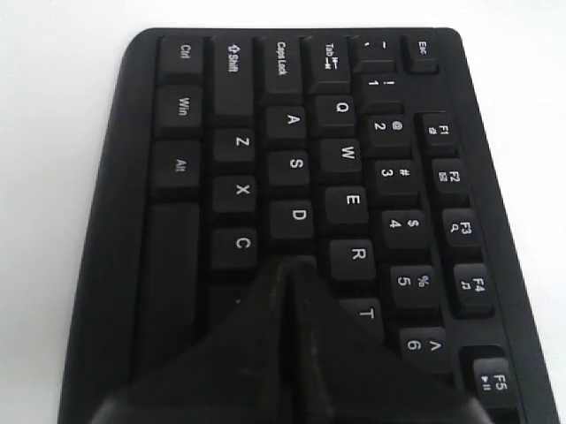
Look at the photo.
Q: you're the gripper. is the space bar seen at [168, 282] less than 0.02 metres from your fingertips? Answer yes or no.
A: no
